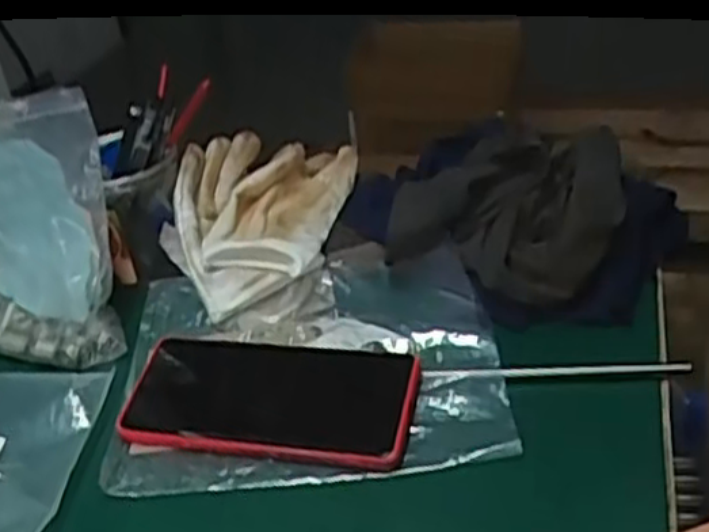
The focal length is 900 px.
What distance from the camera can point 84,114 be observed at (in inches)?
21.58

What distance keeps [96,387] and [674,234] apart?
38.3cm

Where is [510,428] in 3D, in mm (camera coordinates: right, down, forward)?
(81, 85, 477)

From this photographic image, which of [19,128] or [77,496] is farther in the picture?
[19,128]

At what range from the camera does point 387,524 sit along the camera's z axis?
476 millimetres

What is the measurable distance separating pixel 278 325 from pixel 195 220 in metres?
0.10

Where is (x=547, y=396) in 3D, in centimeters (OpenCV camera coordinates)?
(10.7, 7.3, 50.9)

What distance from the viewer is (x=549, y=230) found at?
1.797 ft

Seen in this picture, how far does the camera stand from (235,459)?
48.9 cm

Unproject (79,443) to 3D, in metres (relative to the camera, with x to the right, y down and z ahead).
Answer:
(-0.155, 0.100, 0.501)

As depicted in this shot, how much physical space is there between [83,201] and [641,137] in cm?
175.9

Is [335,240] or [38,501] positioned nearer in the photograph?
[38,501]

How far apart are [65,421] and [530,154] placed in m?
0.31

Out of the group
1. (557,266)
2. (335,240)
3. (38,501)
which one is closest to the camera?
(38,501)

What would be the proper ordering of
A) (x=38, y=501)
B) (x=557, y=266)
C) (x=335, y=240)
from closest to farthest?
1. (x=38, y=501)
2. (x=557, y=266)
3. (x=335, y=240)

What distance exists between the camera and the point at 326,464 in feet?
1.56

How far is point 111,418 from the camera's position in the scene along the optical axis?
0.52 m

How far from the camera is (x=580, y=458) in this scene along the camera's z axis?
47.2cm

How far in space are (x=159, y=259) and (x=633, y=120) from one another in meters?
1.64

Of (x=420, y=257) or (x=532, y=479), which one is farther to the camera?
(x=420, y=257)

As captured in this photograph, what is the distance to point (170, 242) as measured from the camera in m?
0.62

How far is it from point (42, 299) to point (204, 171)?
0.15 metres

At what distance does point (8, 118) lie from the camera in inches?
22.76
